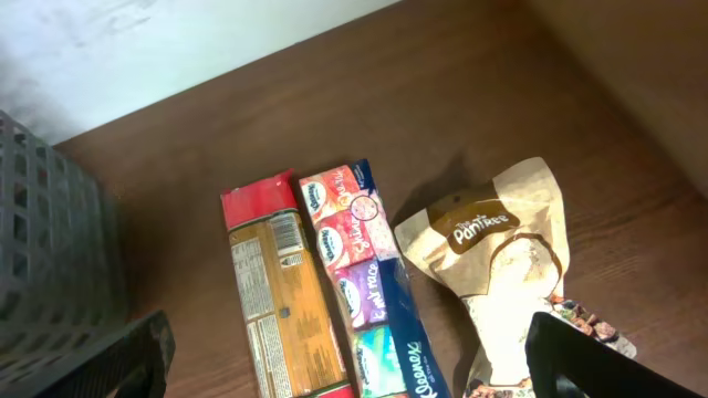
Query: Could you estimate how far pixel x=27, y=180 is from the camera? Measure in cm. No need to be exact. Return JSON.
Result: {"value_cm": 33}
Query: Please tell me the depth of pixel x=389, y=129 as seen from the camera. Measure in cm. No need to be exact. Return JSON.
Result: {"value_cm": 45}
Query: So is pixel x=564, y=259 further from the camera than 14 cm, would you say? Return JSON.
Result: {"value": true}
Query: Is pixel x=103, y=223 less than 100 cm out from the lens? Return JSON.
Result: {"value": true}
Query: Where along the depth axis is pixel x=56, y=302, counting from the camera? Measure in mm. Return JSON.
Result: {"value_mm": 309}
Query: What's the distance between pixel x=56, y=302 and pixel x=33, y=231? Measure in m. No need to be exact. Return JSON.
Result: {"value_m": 0.07}
